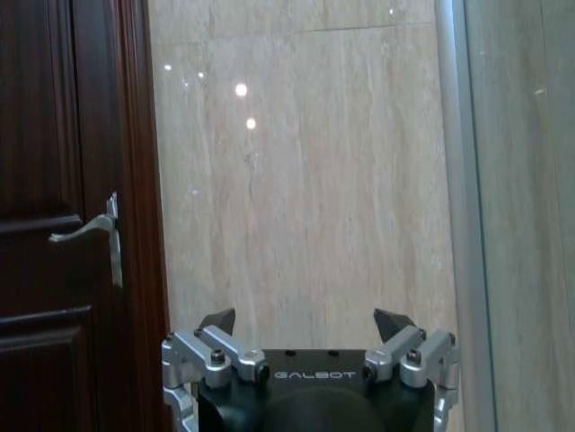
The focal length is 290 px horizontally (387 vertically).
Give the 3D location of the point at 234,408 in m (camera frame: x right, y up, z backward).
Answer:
(-0.023, -0.058, -0.117)

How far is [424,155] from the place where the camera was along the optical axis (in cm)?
53.8

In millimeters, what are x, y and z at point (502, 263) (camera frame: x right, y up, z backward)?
(386, -60, -525)

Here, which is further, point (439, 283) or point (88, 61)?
point (88, 61)

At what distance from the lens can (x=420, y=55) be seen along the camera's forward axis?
0.539 metres

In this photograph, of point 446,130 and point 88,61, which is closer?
point 446,130

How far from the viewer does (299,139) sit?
52.1 cm

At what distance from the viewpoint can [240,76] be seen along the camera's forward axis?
514 mm

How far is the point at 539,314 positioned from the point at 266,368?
2.127 feet

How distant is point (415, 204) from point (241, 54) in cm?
37.8

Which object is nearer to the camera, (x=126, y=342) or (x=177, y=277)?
(x=177, y=277)

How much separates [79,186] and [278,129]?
0.422 metres

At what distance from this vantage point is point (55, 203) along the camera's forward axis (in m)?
0.584

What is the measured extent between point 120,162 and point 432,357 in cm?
51.9

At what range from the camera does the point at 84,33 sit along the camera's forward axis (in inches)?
23.22

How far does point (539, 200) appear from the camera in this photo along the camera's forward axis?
548 millimetres

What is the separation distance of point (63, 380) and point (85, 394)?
50mm

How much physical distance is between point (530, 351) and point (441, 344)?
0.569 metres

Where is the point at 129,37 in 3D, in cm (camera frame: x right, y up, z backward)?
(-27.3, 23.1, -48.5)

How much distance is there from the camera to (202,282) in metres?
0.504

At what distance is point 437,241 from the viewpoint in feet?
1.766
